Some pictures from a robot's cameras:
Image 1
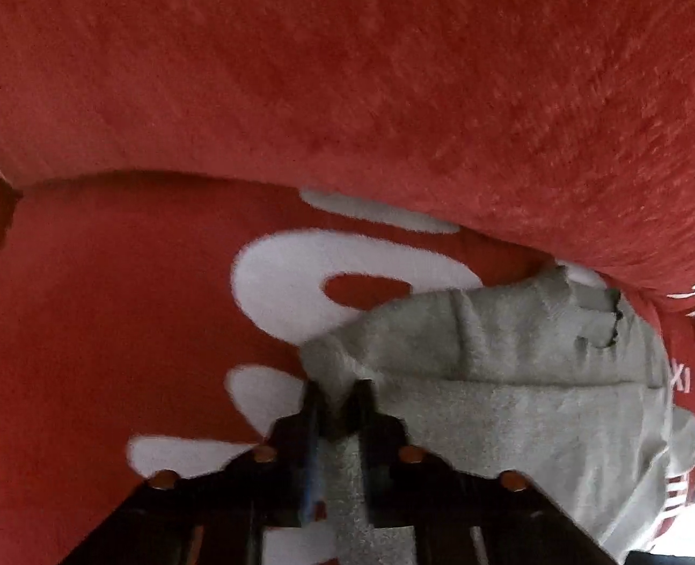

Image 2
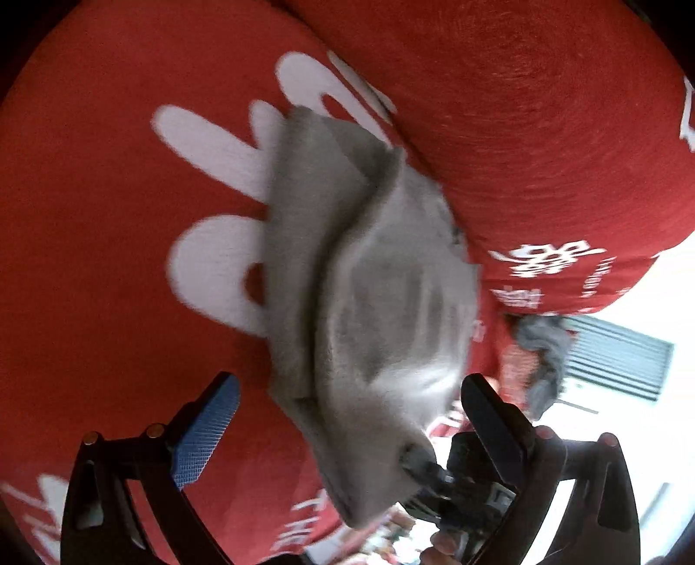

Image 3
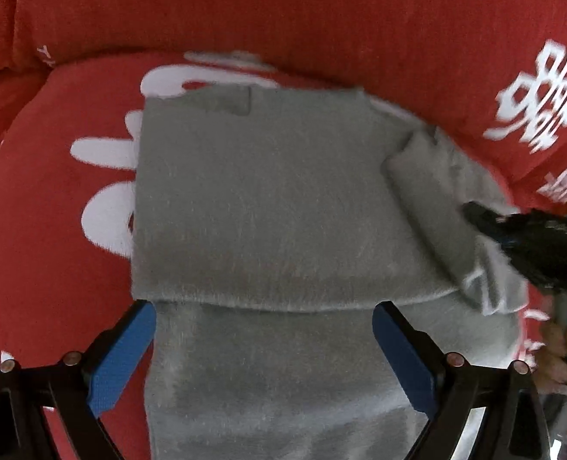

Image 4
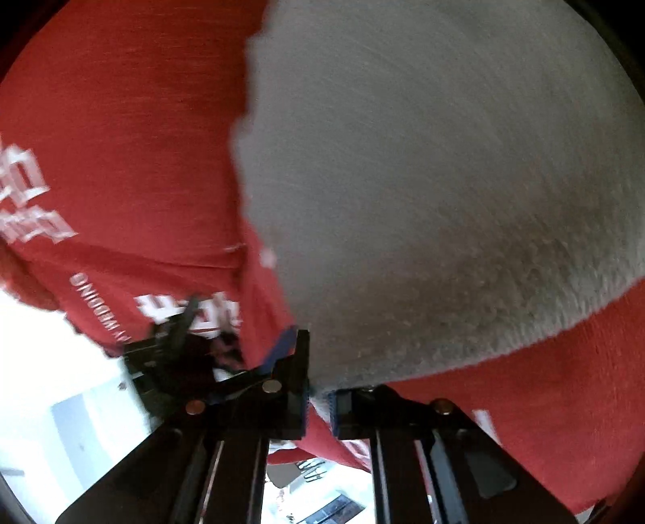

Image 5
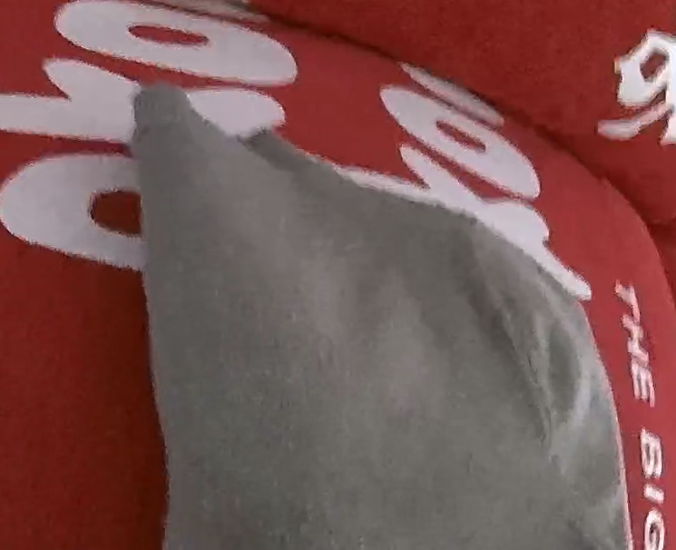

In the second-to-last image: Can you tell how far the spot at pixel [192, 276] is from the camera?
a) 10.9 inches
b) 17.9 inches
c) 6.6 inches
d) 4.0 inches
b

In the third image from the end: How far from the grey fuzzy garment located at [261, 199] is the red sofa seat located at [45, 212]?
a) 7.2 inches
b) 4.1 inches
a

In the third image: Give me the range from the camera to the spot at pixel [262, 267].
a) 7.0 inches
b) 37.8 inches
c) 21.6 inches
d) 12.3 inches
a

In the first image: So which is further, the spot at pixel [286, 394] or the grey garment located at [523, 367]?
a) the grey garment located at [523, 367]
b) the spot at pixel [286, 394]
a

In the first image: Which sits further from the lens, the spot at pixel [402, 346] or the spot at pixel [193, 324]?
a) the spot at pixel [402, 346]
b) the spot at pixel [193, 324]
a

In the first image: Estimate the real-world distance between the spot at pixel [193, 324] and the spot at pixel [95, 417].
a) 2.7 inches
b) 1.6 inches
a

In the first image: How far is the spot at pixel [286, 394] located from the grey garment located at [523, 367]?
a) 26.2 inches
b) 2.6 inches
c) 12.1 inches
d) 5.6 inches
d

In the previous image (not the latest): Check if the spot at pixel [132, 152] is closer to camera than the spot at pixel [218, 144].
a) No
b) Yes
b

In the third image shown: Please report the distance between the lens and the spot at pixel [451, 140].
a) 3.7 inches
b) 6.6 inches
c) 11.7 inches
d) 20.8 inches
c

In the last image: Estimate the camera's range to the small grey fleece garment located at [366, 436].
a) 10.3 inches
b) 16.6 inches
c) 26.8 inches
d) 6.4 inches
d

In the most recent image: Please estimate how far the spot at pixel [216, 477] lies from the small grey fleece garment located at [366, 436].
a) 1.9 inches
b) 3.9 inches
a

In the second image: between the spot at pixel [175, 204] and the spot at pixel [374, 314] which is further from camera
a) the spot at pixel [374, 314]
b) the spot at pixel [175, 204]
a

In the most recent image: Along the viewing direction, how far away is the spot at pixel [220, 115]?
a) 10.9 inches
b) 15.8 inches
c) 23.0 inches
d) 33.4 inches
a

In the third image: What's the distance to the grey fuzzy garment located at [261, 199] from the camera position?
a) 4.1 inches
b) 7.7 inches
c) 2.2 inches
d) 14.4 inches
b

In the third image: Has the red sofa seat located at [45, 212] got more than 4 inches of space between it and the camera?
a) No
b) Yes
b

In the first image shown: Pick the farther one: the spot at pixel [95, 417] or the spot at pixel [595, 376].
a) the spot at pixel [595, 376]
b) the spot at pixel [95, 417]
a

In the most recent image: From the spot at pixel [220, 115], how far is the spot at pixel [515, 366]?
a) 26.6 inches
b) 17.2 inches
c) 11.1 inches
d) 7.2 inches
d

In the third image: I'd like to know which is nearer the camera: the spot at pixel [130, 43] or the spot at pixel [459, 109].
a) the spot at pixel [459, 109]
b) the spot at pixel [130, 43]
b

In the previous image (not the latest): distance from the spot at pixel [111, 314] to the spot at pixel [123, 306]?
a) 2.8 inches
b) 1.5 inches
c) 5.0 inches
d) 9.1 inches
a

